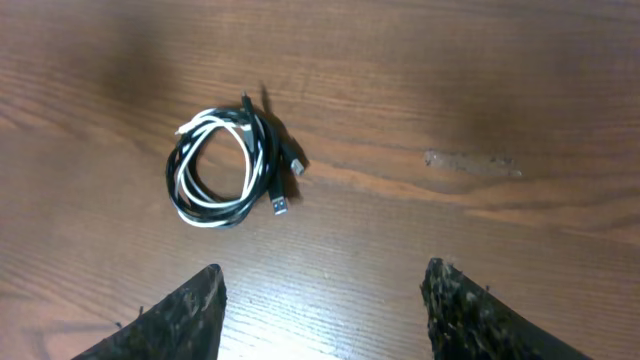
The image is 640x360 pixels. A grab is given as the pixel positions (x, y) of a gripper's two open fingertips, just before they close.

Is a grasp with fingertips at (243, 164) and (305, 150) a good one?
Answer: Yes

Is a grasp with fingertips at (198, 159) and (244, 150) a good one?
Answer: No

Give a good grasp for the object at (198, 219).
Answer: [[236, 161], [266, 95]]

